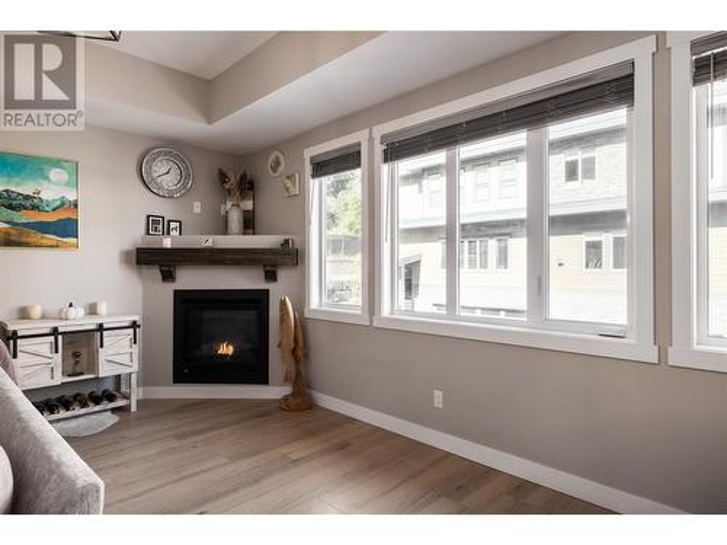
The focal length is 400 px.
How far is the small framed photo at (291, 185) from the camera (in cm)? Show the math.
Edges: (291, 173), (291, 197)
Actual span ~ 22.1 cm
Span in the image = 197 - 173 = 24 px
Depth = focal length * actual span / span in the image = 400 * 22.1 / 24 = 368.3 cm
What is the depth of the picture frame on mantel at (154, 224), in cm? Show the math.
Edges: (155, 214), (155, 235)
Actual span ~ 20.1 cm
Span in the image = 235 - 214 = 21 px
Depth = focal length * actual span / span in the image = 400 * 20.1 / 21 = 382.9 cm
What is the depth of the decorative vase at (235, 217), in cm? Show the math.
Edges: (235, 204), (235, 235)
Actual span ~ 31.5 cm
Span in the image = 235 - 204 = 31 px
Depth = focal length * actual span / span in the image = 400 * 31.5 / 31 = 406.5 cm
